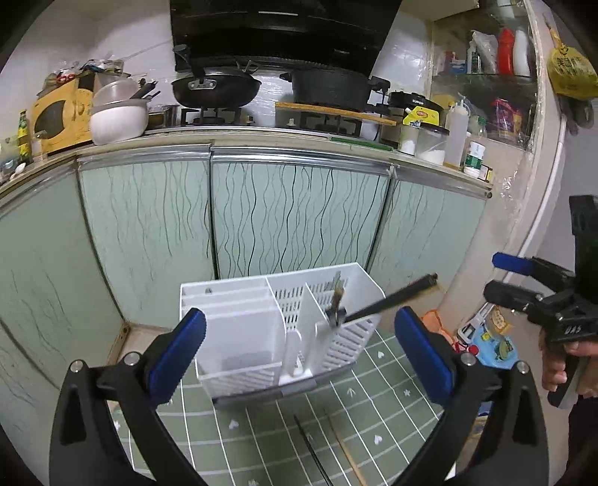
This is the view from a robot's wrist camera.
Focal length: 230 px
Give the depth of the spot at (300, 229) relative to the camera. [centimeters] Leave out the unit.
59.8
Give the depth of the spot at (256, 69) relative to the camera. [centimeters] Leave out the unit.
58.3
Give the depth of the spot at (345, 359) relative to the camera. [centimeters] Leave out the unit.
32.0
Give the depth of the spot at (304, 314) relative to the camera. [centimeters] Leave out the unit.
31.2
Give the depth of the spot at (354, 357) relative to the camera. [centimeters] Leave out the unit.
32.4
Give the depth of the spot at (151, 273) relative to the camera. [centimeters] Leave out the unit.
61.6
